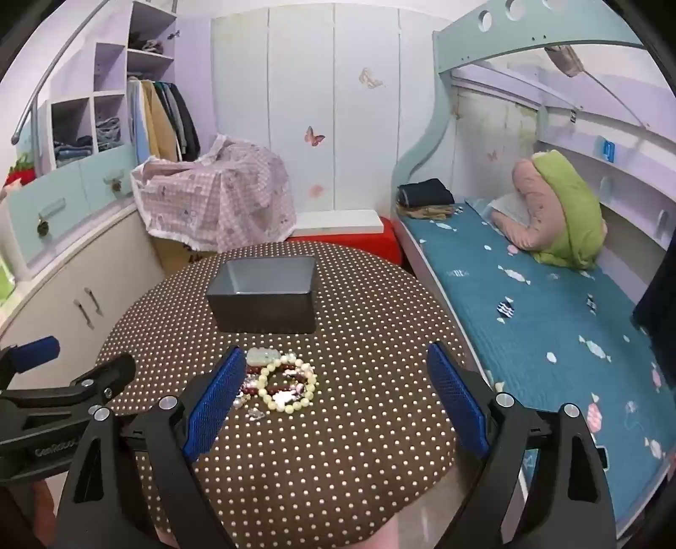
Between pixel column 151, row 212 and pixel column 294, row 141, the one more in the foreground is pixel column 151, row 212.
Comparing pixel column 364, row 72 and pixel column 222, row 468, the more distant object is pixel column 364, row 72.
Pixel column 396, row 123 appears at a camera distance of 54.8 in.
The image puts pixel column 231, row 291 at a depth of 12.7 in.
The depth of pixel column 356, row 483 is 7.2 in.
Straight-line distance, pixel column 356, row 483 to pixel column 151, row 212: 46.9 in.
